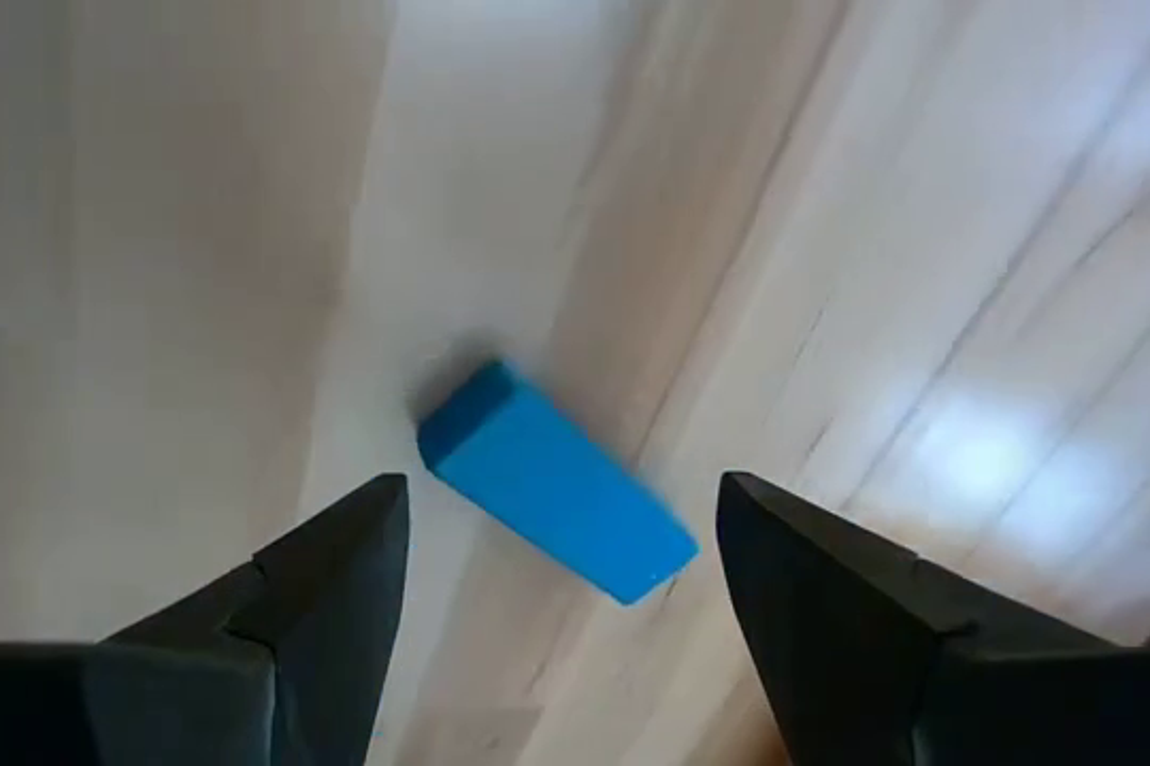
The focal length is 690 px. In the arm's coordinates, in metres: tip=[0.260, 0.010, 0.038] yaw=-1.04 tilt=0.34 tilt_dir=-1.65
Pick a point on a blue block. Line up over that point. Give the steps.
Blue block: pixel (507, 450)
Where the gripper would land: (501, 396)
Gap right in the image ≈ 0.002 m
Gap up in the image ≈ -0.013 m
Image right, in the arm's axes = (cos(yaw), sin(yaw)) = (cos(-1.04), sin(-1.04)) = (0.506, -0.862)
Image up, in the arm's axes = (-sin(yaw), cos(yaw)) = (0.862, 0.506)
Move = gap right × image right + gap up × image up = 0.002 × (0.506, -0.862) + (-0.013) × (0.862, 0.506) = (-0.010, -0.008) m
Goal = tip + move = (0.260, 0.010) + (-0.010, -0.008) = (0.250, 0.002) m
Length of the move = √((-0.010)² + (-0.008)²) = 0.013 m
Lined up before moving (within 0.02 m)? 0.013 < 0.02, so yes
